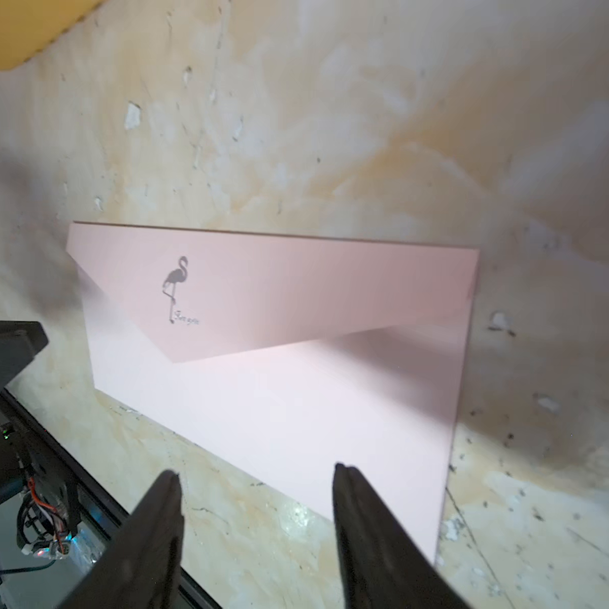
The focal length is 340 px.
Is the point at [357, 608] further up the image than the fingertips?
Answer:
No
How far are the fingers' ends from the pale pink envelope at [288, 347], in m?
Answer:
About 0.057 m
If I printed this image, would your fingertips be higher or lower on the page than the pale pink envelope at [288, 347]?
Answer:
Lower
